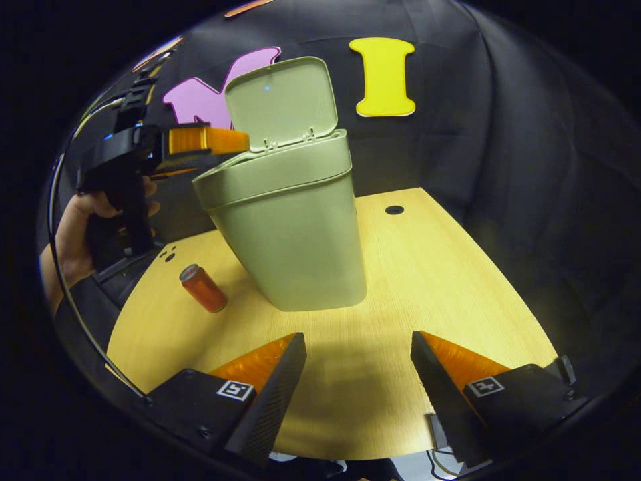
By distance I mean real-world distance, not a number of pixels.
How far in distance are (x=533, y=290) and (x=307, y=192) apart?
2.758ft

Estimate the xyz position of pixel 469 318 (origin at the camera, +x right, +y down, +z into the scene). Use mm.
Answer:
(221, 137, 248)

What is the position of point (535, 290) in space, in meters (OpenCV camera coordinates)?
(0.751, 0.203, 0.451)

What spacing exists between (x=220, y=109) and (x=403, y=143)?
51.7 cm

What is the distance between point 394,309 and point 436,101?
59.9 cm

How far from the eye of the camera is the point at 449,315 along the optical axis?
0.267 m

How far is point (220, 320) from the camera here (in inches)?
15.20

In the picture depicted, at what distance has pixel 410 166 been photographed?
1.911ft

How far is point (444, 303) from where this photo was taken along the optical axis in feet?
0.948

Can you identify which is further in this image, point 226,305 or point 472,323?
point 226,305

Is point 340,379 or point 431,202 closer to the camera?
point 340,379

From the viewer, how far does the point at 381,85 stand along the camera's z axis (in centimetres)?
38.4

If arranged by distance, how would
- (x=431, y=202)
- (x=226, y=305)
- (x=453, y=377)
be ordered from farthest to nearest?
(x=431, y=202), (x=226, y=305), (x=453, y=377)

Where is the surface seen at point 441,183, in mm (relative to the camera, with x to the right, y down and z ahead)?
(397, -225, 618)

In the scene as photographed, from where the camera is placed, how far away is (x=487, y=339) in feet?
0.678

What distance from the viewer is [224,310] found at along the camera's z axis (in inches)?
16.09

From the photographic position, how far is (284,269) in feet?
0.950

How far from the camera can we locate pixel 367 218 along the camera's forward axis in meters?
0.569

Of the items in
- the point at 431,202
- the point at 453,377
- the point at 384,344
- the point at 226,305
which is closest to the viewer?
the point at 453,377

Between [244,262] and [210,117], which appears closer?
[244,262]

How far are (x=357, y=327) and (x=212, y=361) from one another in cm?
27.9

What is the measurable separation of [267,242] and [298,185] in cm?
9.4

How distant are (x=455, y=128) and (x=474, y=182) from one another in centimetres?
25.5
